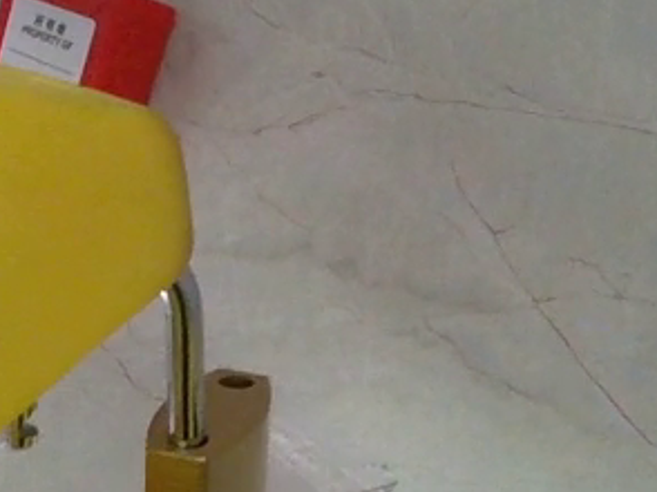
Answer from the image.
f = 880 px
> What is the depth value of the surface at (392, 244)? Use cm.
About 18.0 cm
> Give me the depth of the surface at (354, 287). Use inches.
About 7.2 in
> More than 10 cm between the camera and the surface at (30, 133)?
No
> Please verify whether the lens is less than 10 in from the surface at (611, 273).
Yes
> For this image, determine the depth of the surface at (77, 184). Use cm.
About 6.9 cm
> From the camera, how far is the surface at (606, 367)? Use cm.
About 16.3 cm
